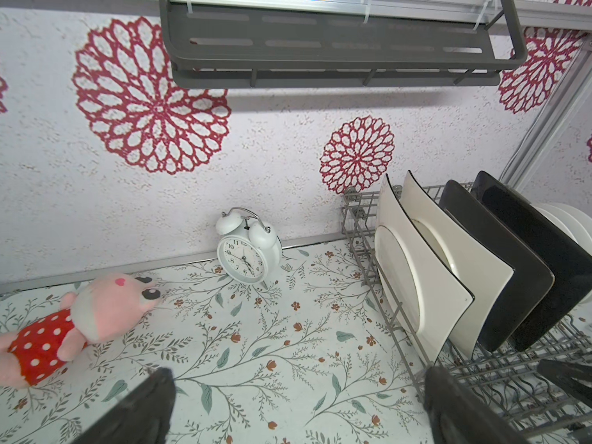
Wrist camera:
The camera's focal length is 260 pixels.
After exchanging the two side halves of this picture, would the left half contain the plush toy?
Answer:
no
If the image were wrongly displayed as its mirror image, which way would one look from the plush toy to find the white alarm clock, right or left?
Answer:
left
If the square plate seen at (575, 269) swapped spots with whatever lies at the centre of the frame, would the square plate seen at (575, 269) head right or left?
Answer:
left
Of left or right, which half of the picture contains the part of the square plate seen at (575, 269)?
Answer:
right
